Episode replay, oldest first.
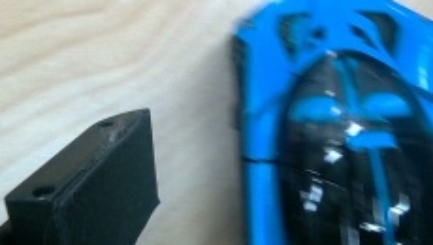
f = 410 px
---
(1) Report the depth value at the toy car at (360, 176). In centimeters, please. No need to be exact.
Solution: 10
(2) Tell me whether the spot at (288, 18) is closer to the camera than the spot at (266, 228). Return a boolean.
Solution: false
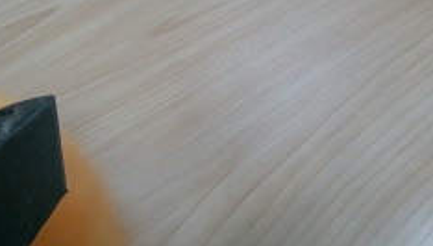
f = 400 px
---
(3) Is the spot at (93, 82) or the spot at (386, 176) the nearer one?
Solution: spot at (386, 176)
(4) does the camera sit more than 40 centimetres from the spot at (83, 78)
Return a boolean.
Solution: false
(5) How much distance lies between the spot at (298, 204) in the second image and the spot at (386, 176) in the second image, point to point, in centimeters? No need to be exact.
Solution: 4
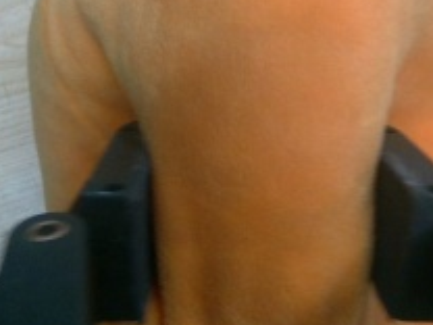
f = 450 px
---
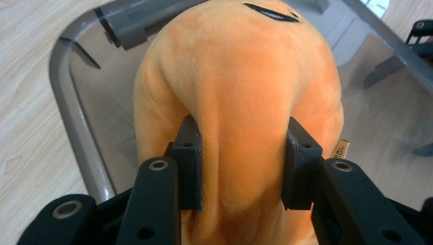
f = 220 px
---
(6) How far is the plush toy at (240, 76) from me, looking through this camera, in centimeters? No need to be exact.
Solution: 8
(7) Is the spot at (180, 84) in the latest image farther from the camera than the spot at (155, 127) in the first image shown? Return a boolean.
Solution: false
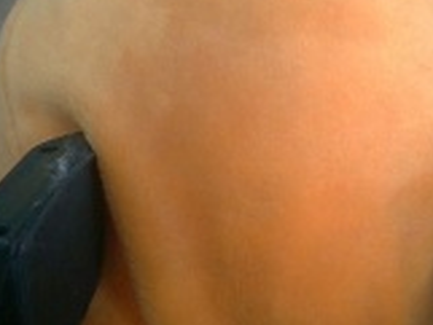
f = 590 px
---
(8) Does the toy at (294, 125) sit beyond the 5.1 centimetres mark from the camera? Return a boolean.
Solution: true
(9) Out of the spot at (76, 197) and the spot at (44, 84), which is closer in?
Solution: spot at (76, 197)
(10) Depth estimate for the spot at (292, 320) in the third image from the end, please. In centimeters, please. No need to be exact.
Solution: 8
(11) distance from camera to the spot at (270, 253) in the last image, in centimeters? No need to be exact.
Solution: 9
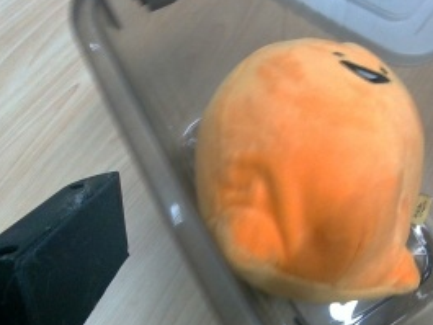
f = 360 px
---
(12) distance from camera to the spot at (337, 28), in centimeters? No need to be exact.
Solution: 31
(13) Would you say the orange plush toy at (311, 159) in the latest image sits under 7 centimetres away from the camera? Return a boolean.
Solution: false
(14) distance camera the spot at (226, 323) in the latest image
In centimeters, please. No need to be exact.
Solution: 22
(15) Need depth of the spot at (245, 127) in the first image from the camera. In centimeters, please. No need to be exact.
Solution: 11
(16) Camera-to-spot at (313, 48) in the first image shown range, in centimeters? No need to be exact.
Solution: 12
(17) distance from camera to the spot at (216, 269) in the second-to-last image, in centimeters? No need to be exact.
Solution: 10
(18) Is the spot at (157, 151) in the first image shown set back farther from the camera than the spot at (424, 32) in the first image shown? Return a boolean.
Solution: true
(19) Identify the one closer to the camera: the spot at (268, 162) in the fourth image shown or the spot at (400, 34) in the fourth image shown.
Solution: spot at (268, 162) in the fourth image shown
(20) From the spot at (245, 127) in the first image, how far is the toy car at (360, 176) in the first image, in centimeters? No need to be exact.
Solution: 3
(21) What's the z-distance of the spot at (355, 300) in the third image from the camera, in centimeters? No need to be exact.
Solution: 9
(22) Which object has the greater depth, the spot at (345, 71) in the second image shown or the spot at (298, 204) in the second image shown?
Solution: spot at (345, 71) in the second image shown
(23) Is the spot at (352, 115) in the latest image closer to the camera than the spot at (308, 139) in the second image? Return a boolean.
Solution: true
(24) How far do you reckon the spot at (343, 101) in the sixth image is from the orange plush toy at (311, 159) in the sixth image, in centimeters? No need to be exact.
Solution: 3
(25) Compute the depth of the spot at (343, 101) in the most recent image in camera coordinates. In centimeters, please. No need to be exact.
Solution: 15
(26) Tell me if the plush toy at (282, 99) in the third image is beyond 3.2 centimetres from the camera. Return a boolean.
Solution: true
